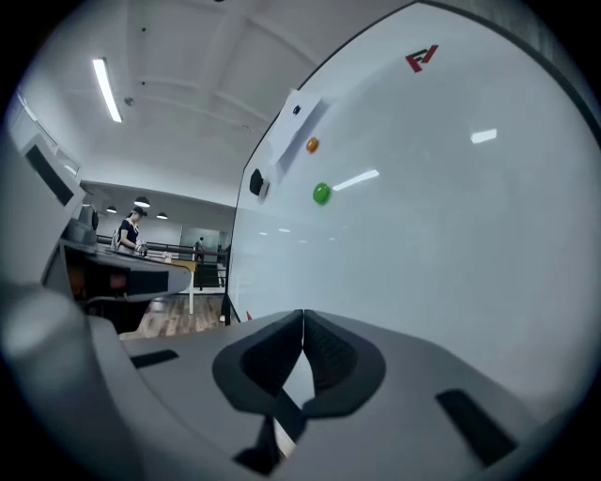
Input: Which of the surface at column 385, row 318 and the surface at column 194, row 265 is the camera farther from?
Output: The surface at column 194, row 265
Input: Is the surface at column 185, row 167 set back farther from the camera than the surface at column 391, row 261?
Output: Yes
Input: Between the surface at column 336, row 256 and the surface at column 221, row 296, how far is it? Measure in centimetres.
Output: 370.6cm
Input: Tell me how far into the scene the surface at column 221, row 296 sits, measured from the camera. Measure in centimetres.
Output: 298.7cm
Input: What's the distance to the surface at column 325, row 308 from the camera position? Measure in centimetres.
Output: 17.6cm
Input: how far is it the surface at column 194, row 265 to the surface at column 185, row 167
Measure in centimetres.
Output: 225.8cm
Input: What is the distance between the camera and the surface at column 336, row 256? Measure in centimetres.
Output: 17.5cm
